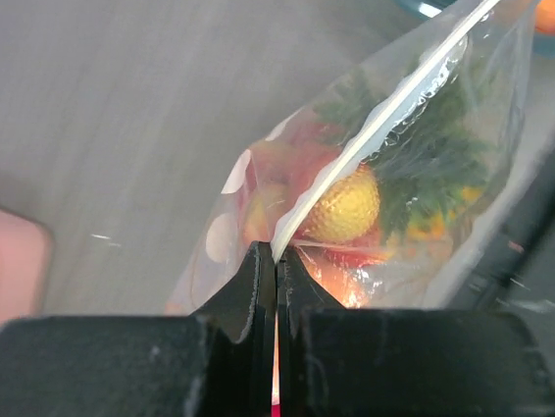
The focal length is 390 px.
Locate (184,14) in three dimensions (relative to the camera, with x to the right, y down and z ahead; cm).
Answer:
(-9.0, -18.9, 37.0)

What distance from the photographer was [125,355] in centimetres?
3.2

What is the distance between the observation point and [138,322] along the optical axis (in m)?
0.034

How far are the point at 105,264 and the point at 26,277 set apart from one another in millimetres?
77

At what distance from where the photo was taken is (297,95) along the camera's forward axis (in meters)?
0.361

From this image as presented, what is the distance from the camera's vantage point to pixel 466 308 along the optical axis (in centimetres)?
36.7

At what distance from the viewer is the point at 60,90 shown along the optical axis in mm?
402

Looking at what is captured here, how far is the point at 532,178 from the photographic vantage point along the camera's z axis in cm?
34.3

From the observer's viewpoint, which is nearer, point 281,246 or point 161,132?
point 281,246

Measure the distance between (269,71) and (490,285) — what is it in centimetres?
29.3

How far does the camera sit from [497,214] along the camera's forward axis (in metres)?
0.348

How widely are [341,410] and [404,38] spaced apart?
1.155 ft

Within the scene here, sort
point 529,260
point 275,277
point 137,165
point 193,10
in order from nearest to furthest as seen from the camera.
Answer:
point 275,277 → point 529,260 → point 193,10 → point 137,165

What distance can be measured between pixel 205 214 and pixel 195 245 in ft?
0.113

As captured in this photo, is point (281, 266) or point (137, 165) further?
point (137, 165)

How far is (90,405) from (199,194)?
366 millimetres

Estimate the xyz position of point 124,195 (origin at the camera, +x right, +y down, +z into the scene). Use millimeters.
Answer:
(-160, -13, 404)

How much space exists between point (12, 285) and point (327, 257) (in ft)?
1.193

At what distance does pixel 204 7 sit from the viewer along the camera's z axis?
1.201ft

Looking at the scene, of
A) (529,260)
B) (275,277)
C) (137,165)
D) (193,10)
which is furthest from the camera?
(137,165)

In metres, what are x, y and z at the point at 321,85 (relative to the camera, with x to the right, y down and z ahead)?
(0.041, -0.114, 0.356)

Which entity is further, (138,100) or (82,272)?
(82,272)

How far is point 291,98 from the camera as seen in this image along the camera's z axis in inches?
14.27
